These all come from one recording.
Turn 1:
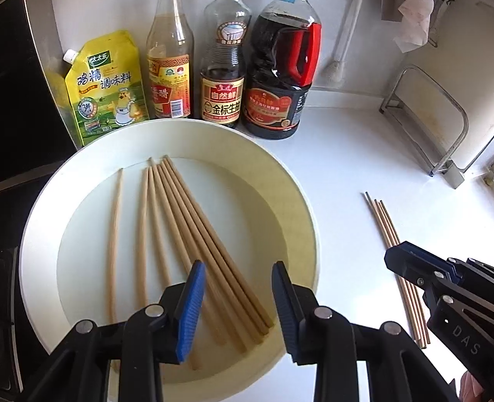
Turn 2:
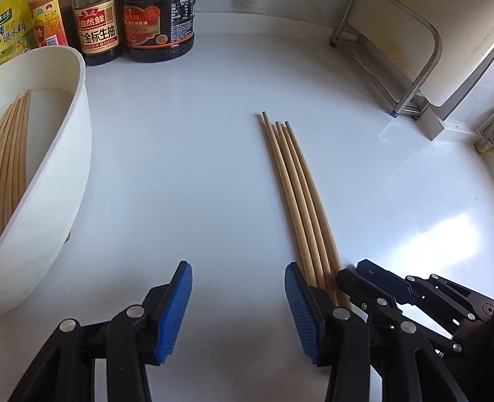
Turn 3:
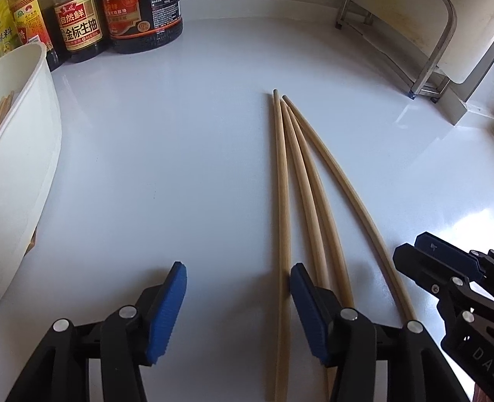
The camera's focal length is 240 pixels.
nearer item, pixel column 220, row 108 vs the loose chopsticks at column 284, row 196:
The loose chopsticks at column 284, row 196.
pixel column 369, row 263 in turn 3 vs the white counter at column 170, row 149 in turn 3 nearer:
Pixel column 369, row 263 in turn 3.
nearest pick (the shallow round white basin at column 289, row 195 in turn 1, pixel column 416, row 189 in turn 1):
The shallow round white basin at column 289, row 195 in turn 1.
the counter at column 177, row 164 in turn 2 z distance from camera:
196 millimeters.
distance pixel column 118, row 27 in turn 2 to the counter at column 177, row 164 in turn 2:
236 millimeters.
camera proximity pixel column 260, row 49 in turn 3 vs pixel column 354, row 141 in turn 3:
Pixel column 354, row 141 in turn 3.
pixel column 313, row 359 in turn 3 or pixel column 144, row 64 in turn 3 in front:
Pixel column 313, row 359 in turn 3.
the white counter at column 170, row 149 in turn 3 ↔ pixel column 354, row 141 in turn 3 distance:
153 millimeters.
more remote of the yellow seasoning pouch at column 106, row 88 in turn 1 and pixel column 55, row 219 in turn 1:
The yellow seasoning pouch at column 106, row 88 in turn 1.
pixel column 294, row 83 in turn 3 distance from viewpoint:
215 millimeters.
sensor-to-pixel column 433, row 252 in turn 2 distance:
208 millimeters.
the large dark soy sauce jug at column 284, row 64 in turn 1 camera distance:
285 millimeters.
